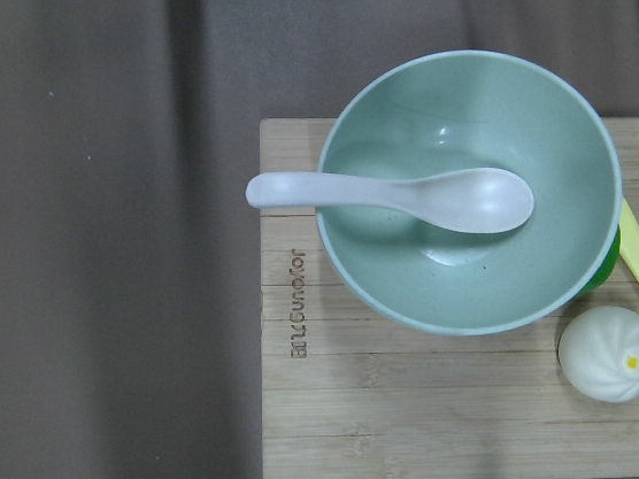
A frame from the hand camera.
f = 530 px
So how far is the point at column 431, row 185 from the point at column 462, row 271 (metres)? 0.05 metres or so.
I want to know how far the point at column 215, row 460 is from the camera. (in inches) The camera is 14 inches from the point at column 215, row 460.
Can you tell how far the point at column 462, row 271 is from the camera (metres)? Looks like 0.28 metres.
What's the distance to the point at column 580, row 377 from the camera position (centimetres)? The camera is 32 centimetres from the point at column 580, row 377.
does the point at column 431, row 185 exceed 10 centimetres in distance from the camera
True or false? True.
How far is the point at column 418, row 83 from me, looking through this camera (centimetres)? It's about 26 centimetres away.
